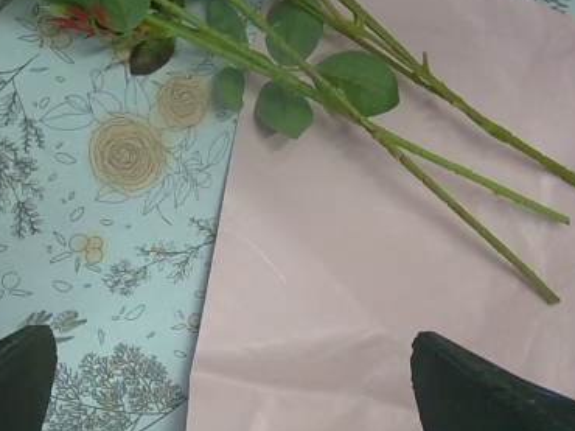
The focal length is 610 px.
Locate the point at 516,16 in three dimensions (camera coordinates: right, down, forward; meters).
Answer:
(0.149, -0.129, 0.421)

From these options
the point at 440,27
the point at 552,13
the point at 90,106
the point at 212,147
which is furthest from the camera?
the point at 552,13

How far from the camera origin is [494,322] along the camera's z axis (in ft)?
1.28

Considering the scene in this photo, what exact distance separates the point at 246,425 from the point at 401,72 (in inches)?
8.72

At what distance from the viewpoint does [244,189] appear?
1.087 ft

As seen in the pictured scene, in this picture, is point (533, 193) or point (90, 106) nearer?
point (90, 106)

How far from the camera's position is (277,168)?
0.34 meters

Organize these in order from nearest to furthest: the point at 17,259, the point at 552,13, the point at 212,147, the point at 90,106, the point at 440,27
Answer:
the point at 17,259, the point at 90,106, the point at 212,147, the point at 440,27, the point at 552,13

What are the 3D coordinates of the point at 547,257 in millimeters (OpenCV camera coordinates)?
(172, 29, 418)

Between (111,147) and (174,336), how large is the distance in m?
0.10

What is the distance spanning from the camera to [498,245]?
389 millimetres

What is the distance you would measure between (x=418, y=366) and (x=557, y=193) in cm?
32.3

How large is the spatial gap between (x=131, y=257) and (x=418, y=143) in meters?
0.19

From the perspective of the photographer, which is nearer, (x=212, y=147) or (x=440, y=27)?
(x=212, y=147)

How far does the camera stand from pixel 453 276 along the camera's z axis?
15.01 inches

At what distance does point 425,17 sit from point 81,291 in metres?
0.26

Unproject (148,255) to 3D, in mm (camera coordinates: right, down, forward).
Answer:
(-72, 21, 309)

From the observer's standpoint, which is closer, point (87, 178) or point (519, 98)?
point (87, 178)

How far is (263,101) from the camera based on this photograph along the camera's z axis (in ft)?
1.11

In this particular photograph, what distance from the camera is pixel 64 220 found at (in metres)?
0.29

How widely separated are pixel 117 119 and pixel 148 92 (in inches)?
0.86

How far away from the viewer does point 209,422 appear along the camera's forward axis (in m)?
0.31

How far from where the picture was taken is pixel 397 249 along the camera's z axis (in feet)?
1.20
